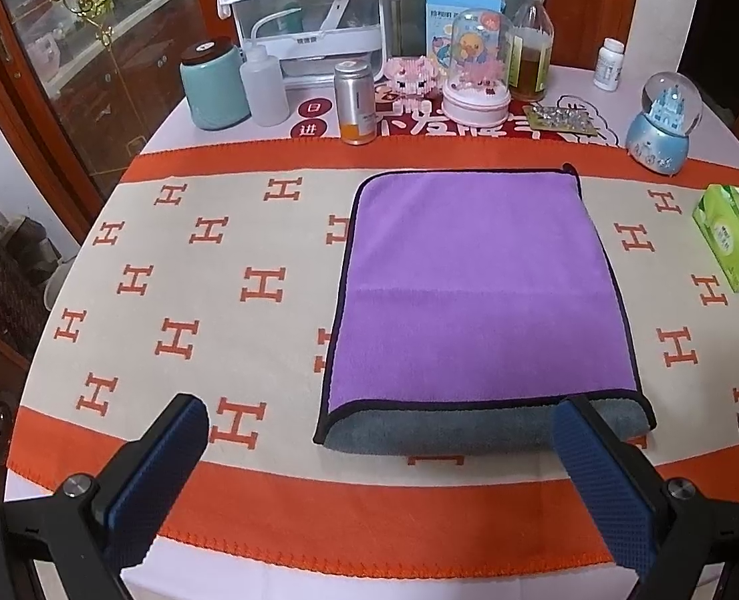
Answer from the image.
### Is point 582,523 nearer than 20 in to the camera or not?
Yes.

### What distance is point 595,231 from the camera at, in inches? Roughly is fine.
17 in.

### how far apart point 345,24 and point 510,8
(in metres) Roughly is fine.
0.35 m.

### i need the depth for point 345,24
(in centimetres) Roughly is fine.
55 cm.

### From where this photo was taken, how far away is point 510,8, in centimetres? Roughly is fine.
63 cm.

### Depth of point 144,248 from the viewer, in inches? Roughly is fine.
19 in.

